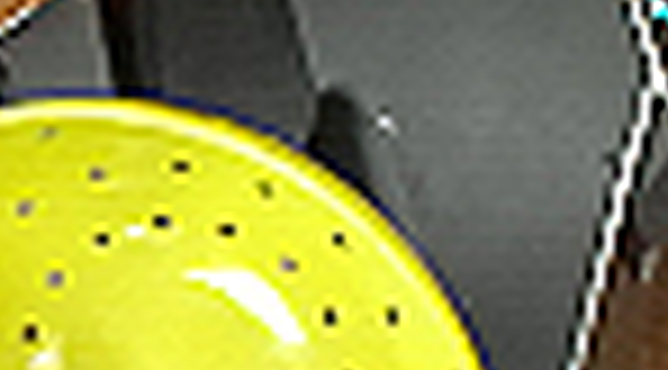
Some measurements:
<question>distance camera pixel <555, 22>
[millimetres]</question>
<answer>493 millimetres</answer>
<question>distance from camera to pixel <600, 76>, in millimetres?</question>
<answer>478 millimetres</answer>
<question>i need the depth for pixel <112, 67>
[millimetres]</question>
<answer>702 millimetres</answer>
<question>Between pixel <383, 248> and pixel <4, 31>, how far is it, in millimetres?</question>
<answer>718 millimetres</answer>
